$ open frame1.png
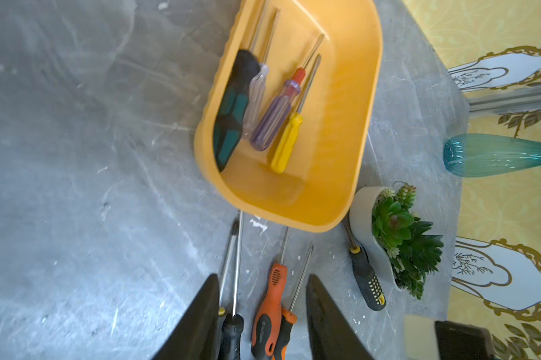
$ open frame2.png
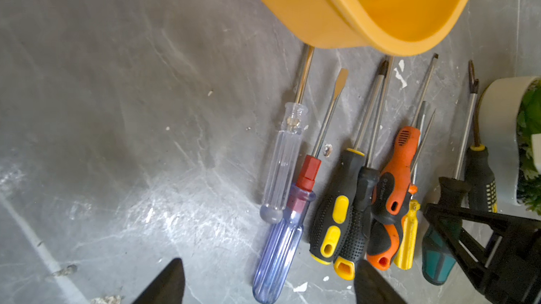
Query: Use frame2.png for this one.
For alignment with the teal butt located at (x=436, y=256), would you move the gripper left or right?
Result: right
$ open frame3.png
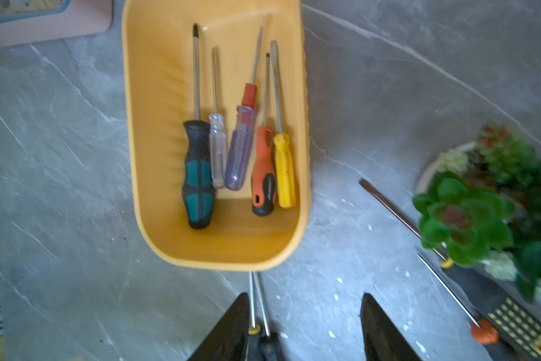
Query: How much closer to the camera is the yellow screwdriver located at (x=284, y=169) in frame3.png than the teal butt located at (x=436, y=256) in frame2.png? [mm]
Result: 48
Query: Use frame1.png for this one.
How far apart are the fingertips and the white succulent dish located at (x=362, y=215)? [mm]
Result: 252
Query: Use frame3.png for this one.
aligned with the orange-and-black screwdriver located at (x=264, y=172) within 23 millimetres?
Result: no
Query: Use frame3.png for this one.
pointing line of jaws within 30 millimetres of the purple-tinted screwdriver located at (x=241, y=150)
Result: no
